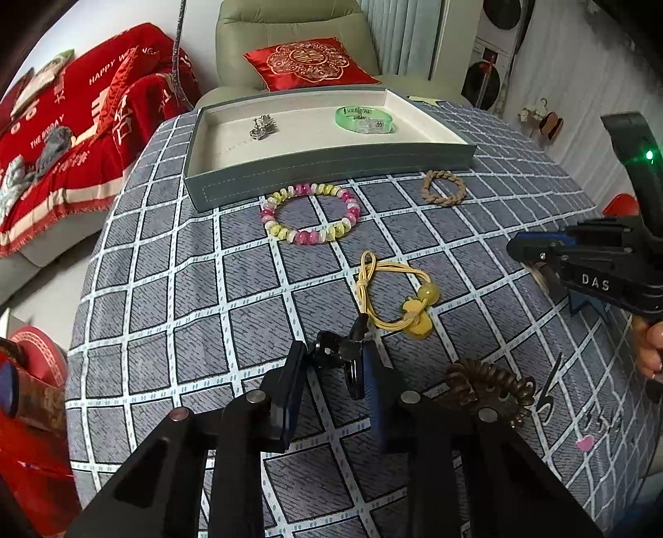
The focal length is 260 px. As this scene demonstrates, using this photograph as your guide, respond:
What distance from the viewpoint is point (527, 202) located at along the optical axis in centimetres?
23.3

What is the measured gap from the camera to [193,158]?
0.626 feet

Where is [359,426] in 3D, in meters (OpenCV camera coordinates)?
(0.012, 0.070, 0.111)

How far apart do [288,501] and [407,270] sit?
0.151 meters

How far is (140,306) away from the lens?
13.9 centimetres

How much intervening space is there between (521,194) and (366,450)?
1.056 ft

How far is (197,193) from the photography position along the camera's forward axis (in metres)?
0.170

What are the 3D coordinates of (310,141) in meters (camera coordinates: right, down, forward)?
(-0.026, -0.155, 0.249)

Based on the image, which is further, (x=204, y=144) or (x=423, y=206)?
(x=204, y=144)

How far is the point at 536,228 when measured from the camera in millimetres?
208

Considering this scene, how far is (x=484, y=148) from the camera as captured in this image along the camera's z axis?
11.93 inches

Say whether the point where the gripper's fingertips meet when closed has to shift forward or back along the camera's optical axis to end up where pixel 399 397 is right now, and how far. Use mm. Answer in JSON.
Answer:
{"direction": "back", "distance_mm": 53}

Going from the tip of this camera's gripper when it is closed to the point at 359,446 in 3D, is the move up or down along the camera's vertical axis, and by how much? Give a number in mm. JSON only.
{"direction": "down", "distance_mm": 44}

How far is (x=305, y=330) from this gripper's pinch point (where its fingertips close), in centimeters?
1.9

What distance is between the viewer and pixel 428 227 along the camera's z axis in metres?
0.188

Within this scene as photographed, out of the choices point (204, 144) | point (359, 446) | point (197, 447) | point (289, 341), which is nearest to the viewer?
point (197, 447)

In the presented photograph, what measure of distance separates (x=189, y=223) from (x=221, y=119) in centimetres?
21.7

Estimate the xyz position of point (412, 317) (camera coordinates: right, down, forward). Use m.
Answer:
(0.043, 0.019, 0.136)

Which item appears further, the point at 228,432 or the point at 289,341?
the point at 289,341

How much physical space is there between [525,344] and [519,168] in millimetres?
307

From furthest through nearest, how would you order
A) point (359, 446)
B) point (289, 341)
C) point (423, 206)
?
point (423, 206) > point (289, 341) > point (359, 446)

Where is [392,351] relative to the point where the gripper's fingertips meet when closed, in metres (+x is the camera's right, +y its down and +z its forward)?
(0.032, 0.003, 0.003)

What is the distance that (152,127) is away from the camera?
540 millimetres

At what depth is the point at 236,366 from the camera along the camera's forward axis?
12.5cm

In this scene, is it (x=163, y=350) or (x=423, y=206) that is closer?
(x=163, y=350)

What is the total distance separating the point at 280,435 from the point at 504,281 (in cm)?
18.2

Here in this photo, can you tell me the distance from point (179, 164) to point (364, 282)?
0.805ft
